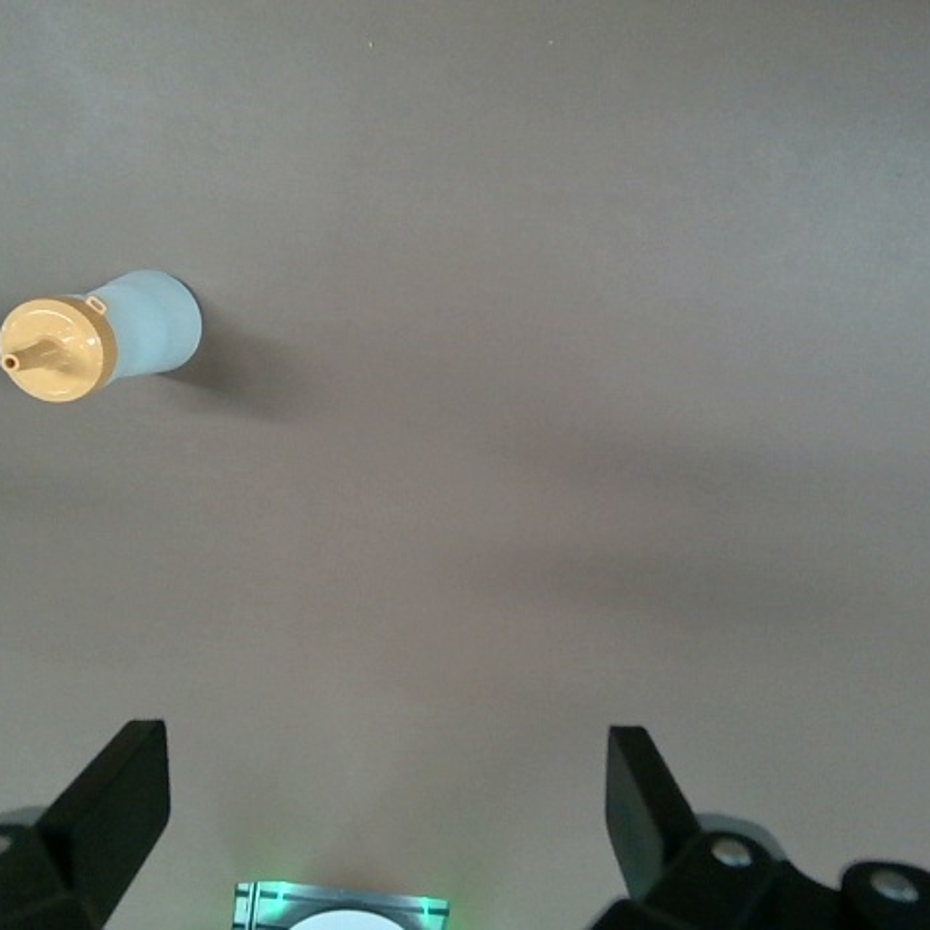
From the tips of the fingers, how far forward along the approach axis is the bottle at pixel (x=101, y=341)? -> 23.2 centimetres
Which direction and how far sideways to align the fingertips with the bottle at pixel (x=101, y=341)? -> left by 16.1 centimetres
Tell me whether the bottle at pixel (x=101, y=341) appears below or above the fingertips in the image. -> above
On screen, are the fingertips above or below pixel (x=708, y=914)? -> above
